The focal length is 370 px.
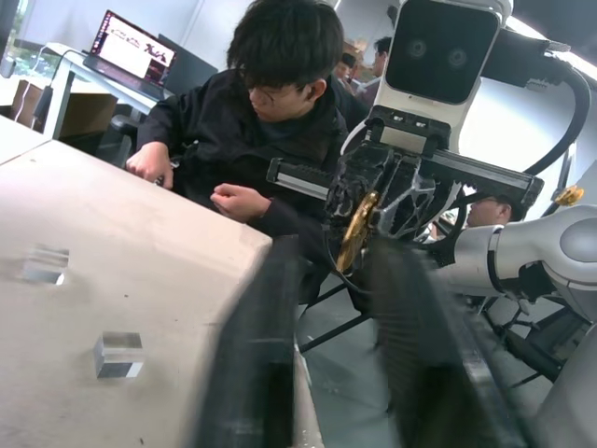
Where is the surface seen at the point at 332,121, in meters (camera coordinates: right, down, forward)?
(0.074, -0.247, 0.880)

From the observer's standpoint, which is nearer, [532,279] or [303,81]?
[532,279]

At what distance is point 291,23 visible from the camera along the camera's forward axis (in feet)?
2.407

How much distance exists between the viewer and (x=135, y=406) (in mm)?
253

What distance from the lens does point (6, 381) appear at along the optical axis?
221mm

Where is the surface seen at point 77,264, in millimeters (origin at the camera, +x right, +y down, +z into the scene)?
(-212, 37, 344)

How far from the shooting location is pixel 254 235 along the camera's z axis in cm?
68.4

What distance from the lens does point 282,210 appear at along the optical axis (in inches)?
33.88

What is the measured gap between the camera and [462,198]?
0.197 m

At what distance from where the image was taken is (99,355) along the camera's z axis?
0.266m

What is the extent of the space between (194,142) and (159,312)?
690mm

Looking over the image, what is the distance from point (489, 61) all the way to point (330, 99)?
74.2 centimetres

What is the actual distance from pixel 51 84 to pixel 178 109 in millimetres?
620

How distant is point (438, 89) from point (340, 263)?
110 millimetres

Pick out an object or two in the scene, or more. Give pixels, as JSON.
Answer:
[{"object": "small shiny gold coin", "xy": [356, 231]}]

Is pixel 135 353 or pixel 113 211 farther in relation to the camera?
pixel 113 211

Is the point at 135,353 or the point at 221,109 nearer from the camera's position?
the point at 135,353

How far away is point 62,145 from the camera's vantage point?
21.29 inches
